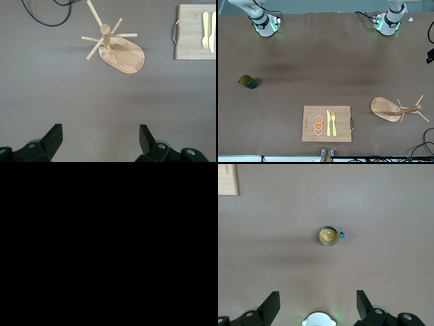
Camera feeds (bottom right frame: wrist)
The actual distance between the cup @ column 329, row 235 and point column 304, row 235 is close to 4.6 in.
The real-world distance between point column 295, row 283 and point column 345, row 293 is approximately 10.6 in.
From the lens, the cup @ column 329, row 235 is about 23.9 in away.
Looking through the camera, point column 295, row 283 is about 26.9 in away.
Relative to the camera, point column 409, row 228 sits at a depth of 24.0 in.
